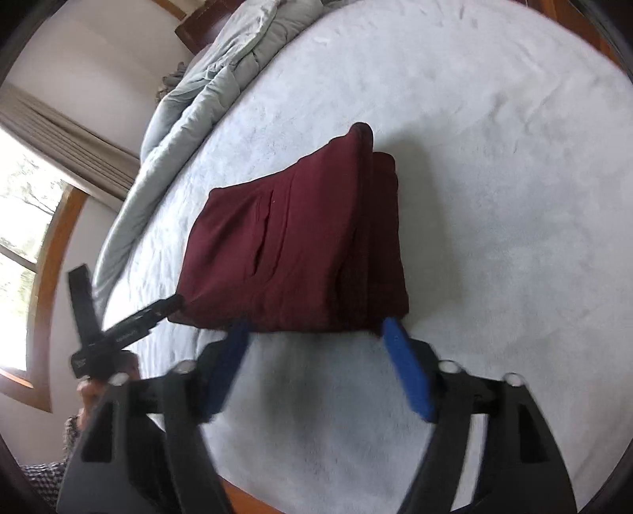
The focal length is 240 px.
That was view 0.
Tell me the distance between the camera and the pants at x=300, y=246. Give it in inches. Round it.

8 in

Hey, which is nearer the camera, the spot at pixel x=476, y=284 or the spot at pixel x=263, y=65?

The spot at pixel x=476, y=284

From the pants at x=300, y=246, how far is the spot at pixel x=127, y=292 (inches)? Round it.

29 in

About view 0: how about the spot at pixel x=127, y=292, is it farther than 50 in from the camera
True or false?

False

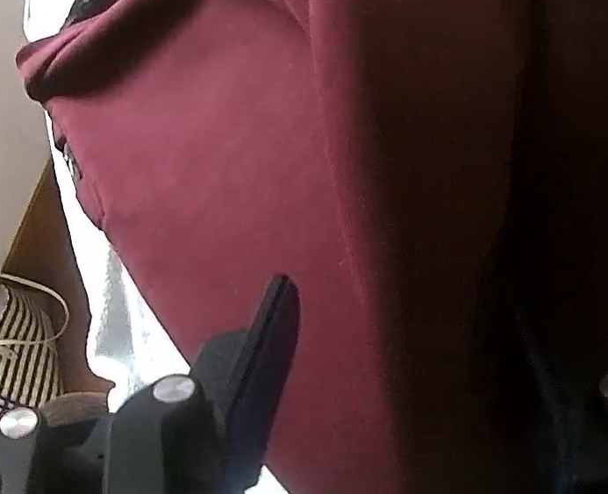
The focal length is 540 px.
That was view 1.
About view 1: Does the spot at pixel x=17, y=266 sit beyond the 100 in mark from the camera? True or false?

False

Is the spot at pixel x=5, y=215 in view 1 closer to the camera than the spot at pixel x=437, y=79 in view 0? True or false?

False

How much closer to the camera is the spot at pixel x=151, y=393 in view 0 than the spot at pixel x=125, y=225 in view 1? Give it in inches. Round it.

6 in

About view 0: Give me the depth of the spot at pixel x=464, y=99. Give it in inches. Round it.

8 in

